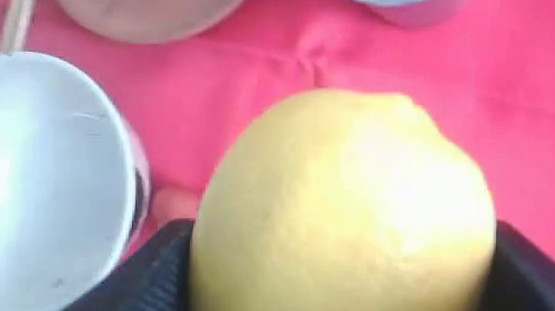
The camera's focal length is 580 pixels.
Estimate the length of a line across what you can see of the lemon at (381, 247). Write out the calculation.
True size ≈ 5.2 cm
Edges: (191, 247), (493, 247)
Apparent size = 493 - 191 = 302 px
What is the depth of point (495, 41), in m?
0.278
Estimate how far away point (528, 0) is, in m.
0.275
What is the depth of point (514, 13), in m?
0.276
